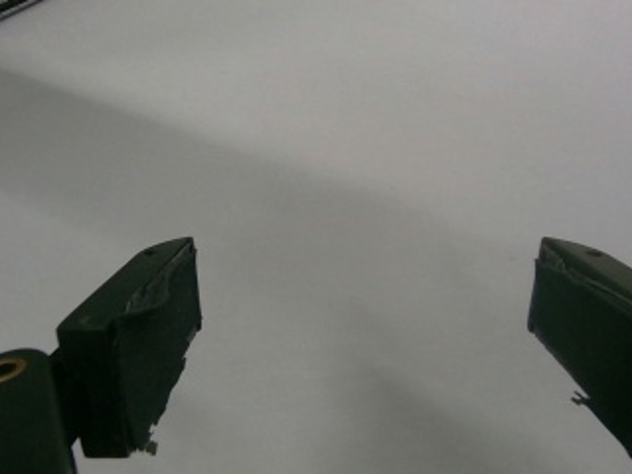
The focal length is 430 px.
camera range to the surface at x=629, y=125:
21.8 centimeters
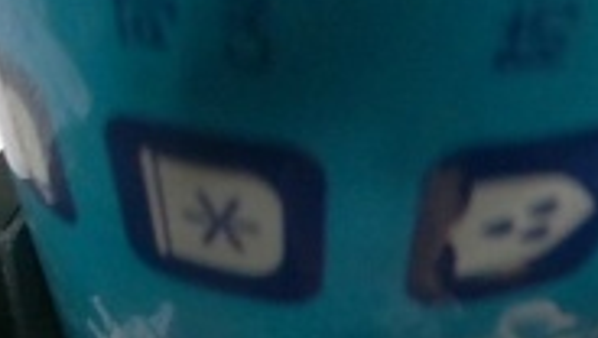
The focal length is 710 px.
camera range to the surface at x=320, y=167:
4.6 centimeters
